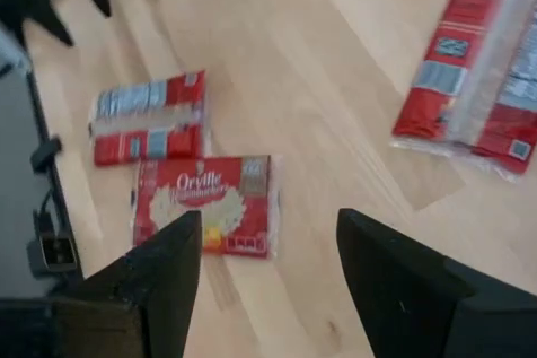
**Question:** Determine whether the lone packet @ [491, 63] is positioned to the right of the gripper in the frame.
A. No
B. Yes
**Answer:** B

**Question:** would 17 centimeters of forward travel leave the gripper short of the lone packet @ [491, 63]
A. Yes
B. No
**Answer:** A

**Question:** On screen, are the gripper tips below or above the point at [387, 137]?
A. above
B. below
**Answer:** B

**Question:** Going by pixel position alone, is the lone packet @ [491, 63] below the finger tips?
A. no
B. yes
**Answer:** A

